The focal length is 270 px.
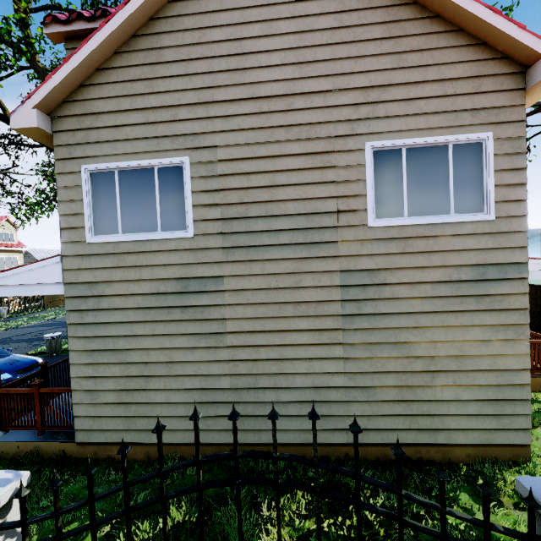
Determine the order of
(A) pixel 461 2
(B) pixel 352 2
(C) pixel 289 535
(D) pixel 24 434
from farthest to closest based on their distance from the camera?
(D) pixel 24 434, (B) pixel 352 2, (A) pixel 461 2, (C) pixel 289 535

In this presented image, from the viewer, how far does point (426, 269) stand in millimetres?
4500

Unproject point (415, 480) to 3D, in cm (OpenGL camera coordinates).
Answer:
(229, -332, -428)

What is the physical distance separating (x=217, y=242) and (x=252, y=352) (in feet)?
6.70

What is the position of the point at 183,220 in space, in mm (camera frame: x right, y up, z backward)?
(-1563, 898, -4832)

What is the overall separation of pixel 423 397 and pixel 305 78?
5.73 metres

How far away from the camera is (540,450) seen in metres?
4.79

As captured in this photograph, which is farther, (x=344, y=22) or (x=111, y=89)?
(x=111, y=89)

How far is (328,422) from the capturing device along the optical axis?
4711mm

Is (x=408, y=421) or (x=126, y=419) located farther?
(x=126, y=419)

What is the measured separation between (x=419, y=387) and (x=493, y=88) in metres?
5.00

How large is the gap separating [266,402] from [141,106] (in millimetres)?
5652

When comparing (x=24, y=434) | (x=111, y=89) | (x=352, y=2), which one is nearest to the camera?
(x=352, y=2)

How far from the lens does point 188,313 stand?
4.83m

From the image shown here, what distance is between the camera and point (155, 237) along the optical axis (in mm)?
4816

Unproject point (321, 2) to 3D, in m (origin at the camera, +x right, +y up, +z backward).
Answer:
(0.84, 4.43, -4.46)

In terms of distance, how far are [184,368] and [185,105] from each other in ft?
15.3

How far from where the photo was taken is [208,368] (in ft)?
15.9

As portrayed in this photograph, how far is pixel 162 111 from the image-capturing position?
4.74 metres

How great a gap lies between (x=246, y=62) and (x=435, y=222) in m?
4.15

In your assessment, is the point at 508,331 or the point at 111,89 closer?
the point at 508,331

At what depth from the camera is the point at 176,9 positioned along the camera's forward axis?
4641 millimetres

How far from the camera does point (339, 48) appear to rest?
176 inches
